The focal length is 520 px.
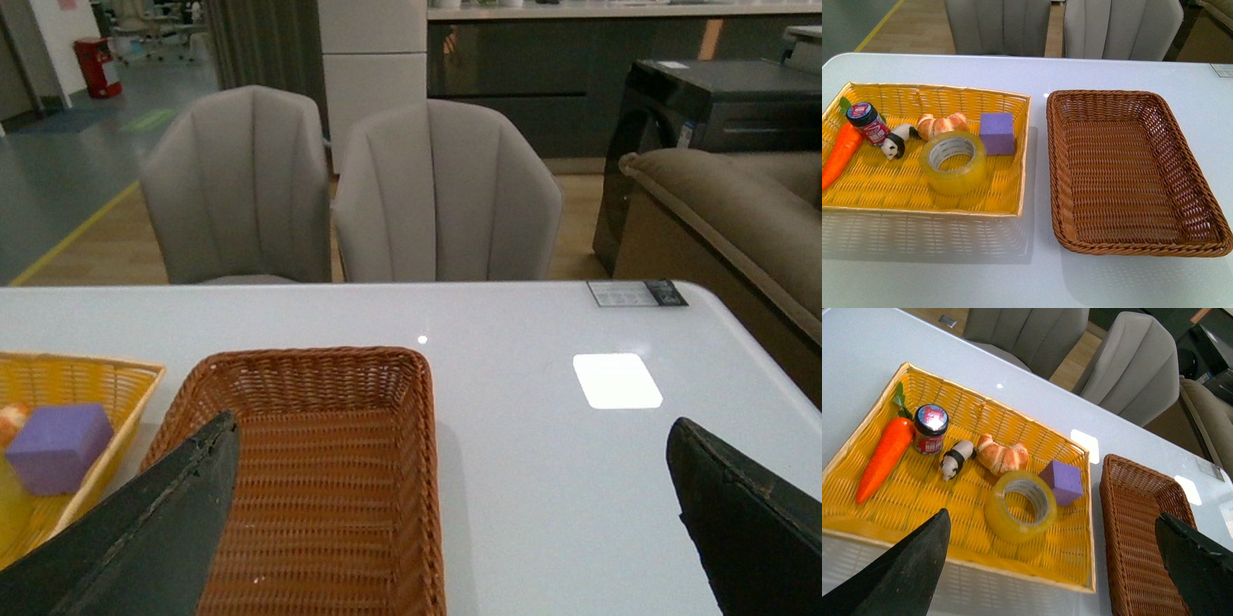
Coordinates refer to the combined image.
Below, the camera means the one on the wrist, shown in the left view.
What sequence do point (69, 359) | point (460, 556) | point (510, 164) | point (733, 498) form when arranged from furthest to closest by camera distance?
point (510, 164), point (69, 359), point (460, 556), point (733, 498)

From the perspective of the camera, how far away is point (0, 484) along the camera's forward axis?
1.585 feet

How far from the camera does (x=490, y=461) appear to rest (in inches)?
20.19

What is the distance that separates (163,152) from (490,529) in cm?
114.5

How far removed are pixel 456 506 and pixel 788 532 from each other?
423mm

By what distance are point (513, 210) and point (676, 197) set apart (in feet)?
2.00

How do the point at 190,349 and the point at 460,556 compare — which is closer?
the point at 460,556

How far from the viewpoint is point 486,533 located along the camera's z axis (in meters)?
0.45

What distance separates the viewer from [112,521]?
0.226 feet

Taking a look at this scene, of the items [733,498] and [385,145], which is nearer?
[733,498]

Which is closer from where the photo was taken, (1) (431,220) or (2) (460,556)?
(2) (460,556)

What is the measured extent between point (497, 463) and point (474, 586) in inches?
5.18

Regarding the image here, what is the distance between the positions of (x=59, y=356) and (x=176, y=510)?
1.925 feet

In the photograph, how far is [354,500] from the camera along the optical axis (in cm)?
46.2

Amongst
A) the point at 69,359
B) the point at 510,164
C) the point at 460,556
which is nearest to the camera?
the point at 460,556

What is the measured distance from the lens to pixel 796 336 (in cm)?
99.2

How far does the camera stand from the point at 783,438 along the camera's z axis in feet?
1.82

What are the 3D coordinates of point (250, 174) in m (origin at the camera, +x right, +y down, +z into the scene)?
(-0.388, -0.322, 1.259)

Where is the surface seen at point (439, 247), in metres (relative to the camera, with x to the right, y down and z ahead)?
(0.060, -0.130, 1.135)

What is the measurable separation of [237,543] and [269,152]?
3.221 feet

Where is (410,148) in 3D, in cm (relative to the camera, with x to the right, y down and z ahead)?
(-0.3, -32.6, 106.7)

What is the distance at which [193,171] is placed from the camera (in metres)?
1.25

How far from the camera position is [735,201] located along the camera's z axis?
3.975ft
